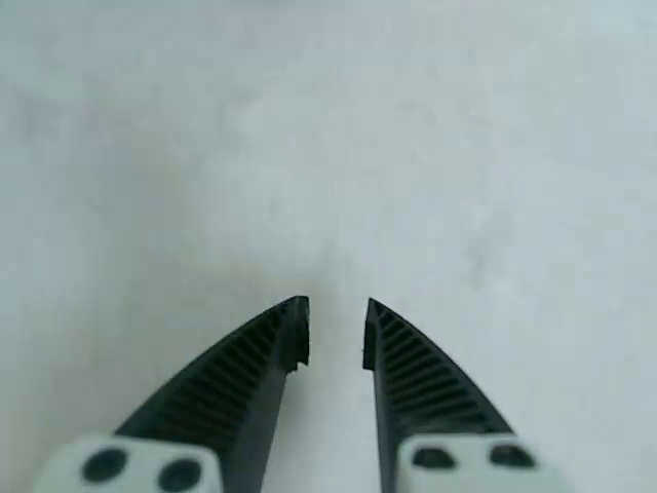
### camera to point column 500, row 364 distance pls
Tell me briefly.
Relative to the camera, point column 500, row 364 sits at a depth of 6.1 in.

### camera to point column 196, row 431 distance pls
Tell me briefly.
Relative to the camera, point column 196, row 431 sits at a depth of 3.3 in.

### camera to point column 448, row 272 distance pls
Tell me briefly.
Relative to the camera, point column 448, row 272 sits at a depth of 6.5 in.

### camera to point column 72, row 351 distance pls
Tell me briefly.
Relative to the camera, point column 72, row 351 sits at a depth of 6.3 in.

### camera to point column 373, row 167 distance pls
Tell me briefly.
Relative to the camera, point column 373, row 167 sits at a depth of 7.1 in.

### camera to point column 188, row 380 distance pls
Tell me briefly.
Relative to the camera, point column 188, row 380 sits at a depth of 3.8 in.

